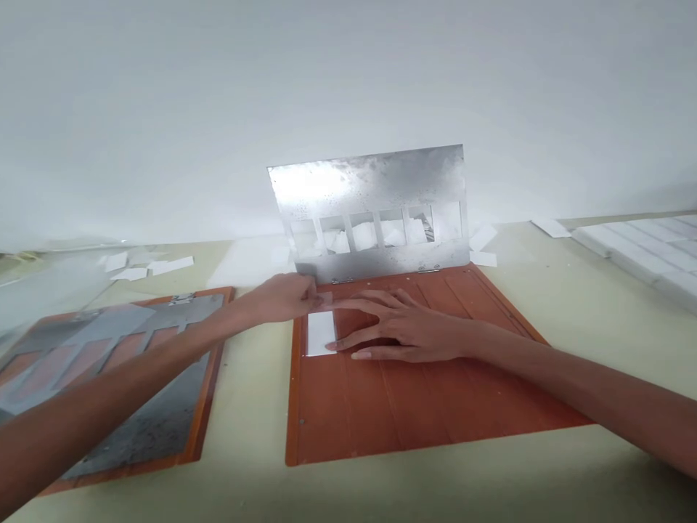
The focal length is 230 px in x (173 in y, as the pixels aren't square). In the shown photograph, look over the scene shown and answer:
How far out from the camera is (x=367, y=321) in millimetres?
320

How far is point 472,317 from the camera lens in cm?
31.0

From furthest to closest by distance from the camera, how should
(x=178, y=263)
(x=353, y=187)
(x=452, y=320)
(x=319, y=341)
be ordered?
(x=178, y=263), (x=353, y=187), (x=319, y=341), (x=452, y=320)

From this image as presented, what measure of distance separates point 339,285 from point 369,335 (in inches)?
5.07

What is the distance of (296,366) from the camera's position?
0.913 ft

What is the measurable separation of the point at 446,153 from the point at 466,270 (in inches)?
9.50

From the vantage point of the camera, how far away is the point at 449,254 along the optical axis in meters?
0.378

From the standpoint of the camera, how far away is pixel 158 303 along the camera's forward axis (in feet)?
1.251

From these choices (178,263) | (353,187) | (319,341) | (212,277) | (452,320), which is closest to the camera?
(452,320)

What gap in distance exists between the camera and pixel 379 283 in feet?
1.237

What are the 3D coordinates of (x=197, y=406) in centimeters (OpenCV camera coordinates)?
(-16.4, 21.0, 25.1)

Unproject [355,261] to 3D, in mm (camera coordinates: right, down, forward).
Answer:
(13, 0, 380)

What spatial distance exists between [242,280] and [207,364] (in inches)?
6.95

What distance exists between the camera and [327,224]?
0.445 metres

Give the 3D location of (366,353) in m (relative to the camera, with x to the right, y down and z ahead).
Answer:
(0.020, 0.137, 0.260)

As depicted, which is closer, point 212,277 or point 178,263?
point 212,277

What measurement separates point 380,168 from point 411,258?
18.8cm

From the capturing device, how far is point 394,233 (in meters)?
0.391

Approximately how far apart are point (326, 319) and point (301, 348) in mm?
59

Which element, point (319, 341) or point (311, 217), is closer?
point (319, 341)

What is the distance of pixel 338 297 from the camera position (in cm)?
36.3

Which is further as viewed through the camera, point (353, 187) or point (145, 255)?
point (145, 255)

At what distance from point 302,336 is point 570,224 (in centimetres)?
61.1
